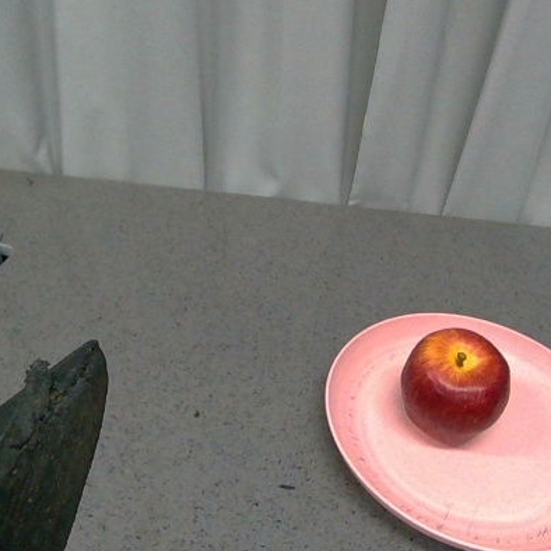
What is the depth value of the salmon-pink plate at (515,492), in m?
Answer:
0.399 m
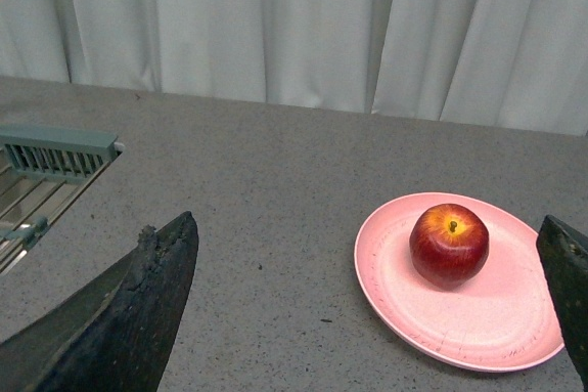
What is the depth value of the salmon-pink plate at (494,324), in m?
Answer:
0.396 m
